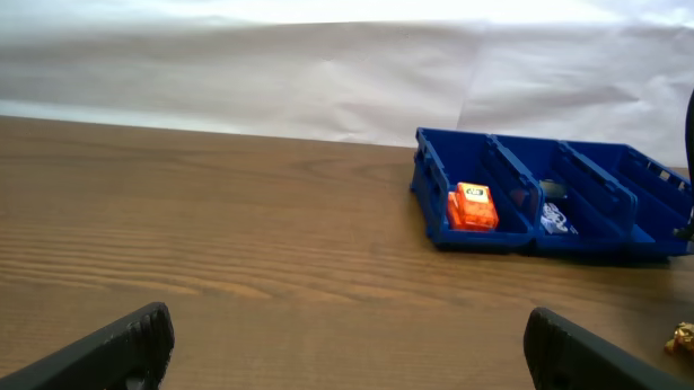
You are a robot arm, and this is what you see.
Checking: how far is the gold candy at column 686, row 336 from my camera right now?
0.314 metres
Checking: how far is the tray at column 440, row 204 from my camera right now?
0.379 metres
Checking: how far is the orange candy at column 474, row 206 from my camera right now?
0.395 metres
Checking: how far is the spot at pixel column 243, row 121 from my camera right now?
0.600 metres
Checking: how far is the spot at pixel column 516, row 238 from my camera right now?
0.373 metres
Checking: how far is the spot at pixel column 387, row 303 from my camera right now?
0.327 metres
